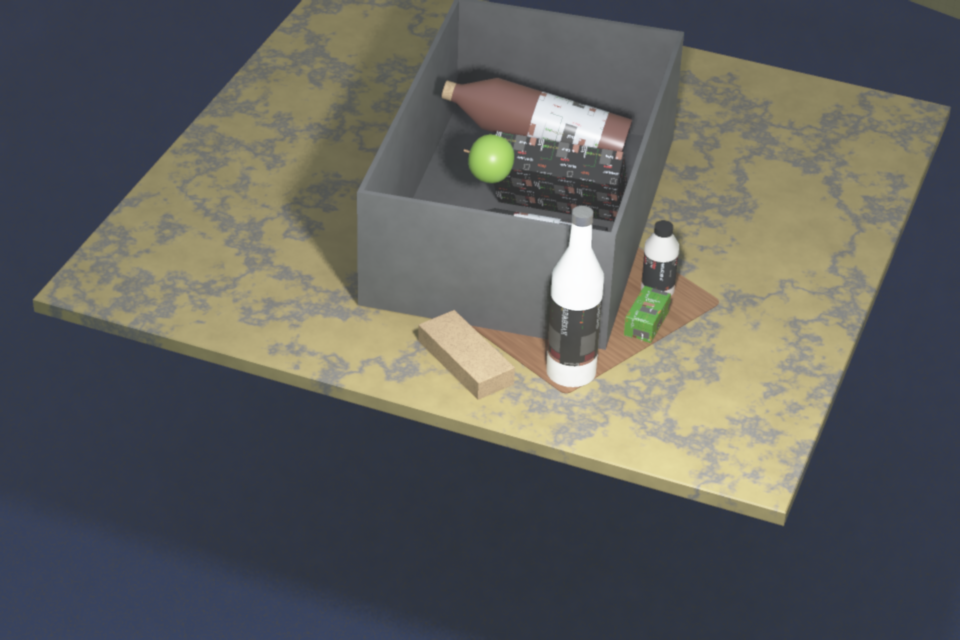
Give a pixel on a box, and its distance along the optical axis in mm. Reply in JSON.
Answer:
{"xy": [647, 314], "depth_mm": 3375}

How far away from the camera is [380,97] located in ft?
12.795

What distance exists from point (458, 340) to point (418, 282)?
0.121 m

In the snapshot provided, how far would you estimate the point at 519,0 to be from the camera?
19.006 feet

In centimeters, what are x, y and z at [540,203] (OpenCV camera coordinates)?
(10.1, -19.4, 361.6)

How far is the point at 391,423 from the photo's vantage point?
14.667ft

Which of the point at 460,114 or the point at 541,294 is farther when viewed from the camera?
the point at 460,114

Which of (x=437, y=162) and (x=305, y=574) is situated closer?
(x=437, y=162)

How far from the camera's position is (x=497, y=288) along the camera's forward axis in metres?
3.343

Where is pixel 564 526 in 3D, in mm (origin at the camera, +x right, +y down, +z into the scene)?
(166, 405, 4251)

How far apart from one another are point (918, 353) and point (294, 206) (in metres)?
1.666

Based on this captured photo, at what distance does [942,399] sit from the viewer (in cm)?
457.9

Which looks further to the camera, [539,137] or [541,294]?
[539,137]

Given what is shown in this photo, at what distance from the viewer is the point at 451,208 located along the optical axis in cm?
326.9

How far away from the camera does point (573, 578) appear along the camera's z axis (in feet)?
13.592

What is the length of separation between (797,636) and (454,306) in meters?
1.097

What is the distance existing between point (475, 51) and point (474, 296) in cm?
61.3

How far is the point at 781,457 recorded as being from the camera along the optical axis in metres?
3.189
